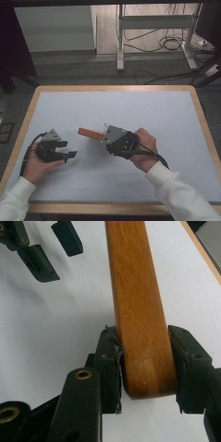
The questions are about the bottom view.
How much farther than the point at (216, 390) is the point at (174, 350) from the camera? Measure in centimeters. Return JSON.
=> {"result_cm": 2.5}
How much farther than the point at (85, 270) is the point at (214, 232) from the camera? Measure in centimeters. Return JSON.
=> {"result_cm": 121.7}
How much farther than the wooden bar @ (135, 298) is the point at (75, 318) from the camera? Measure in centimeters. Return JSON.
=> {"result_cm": 15.2}
